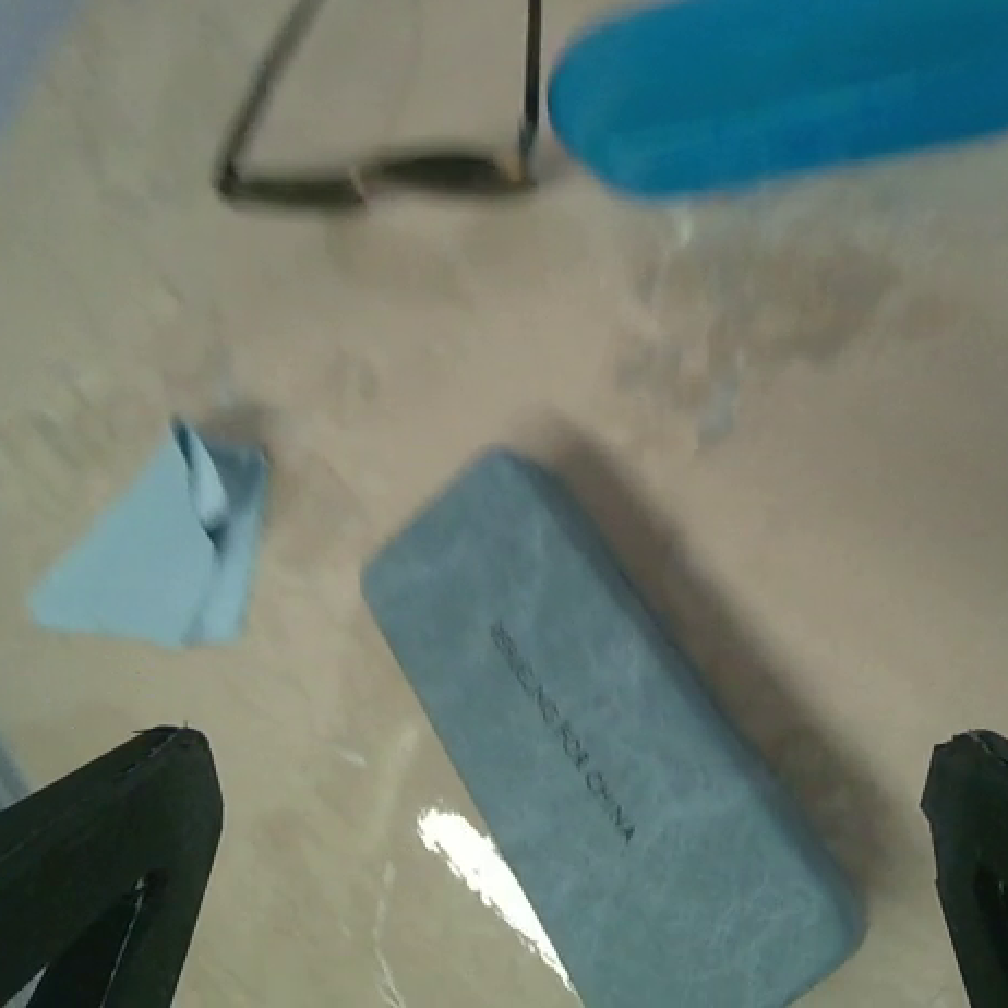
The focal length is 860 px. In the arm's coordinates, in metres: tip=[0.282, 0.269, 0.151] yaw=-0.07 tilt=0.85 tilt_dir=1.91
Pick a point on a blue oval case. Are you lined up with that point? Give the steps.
Blue oval case: pixel (775, 70)
Spot straight below the gripper: (807, 760)
Gap right in the image ≈ 0.013 m (measured parallel to the ground, though from here the point appears left of the landing spot)
Gap up in the image ≈ 0.187 m
Image right, in the arm's axes = (cos(yaw), sin(yaw)) = (cos(-0.07), sin(-0.07)) = (0.998, -0.070)
Image up, in the arm's axes = (-sin(yaw), cos(yaw)) = (0.070, 0.998)
Move = gap right · image right + gap up · image up = 0.013 · (0.998, -0.070) + 0.187 · (0.070, 0.998) = (0.026, 0.186) m
New position = tip + move = (0.282, 0.269) + (0.026, 0.186) = (0.308, 0.455) m
Distance to move = √(0.026² + 0.186²) = 0.188 m
Lined up (within 0.02 m)? 0.188 ≥ 0.02, so no
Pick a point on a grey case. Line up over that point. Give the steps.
Grey case: pixel (679, 882)
Spot straight below the gripper: (807, 760)
Gap right in the image ≈ -0.025 m
Gap up in the image ≈ -0.027 m
Image right, in the arm's axes = (cos(yaw), sin(yaw)) = (cos(-0.07), sin(-0.07)) = (0.998, -0.070)
Image up, in the arm's axes = (-sin(yaw), cos(yaw)) = (0.070, 0.998)
Move = gap right · image right + gap up · image up = -0.025 · (0.998, -0.070) + (-0.027) · (0.070, 0.998) = (-0.027, -0.025) m
New position = tip + move = (0.282, 0.269) + (-0.027, -0.025) = (0.255, 0.244) m
Distance to move = √((-0.027)² + (-0.025)²) = 0.037 m
Lined up before moving (within 0.02 m)? 0.037 ≥ 0.02, so no
